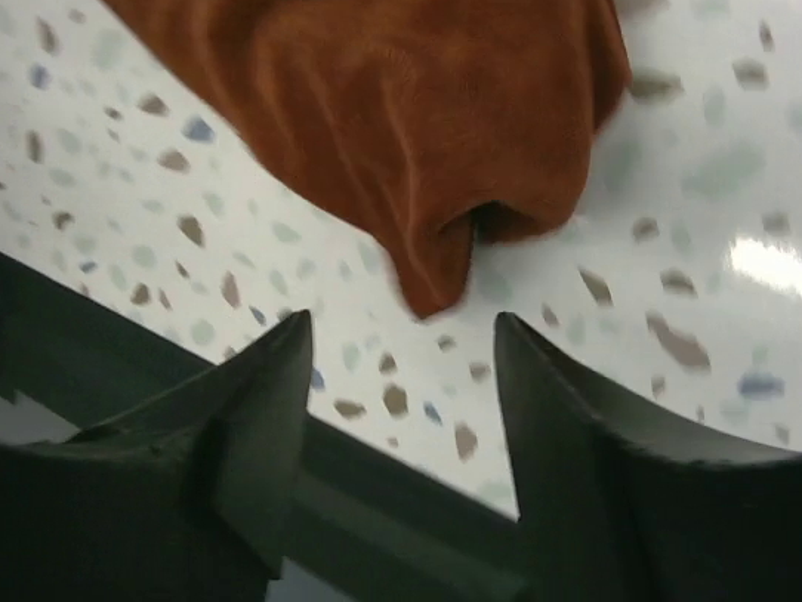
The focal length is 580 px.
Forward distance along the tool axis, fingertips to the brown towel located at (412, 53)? Roughly 0.107 m
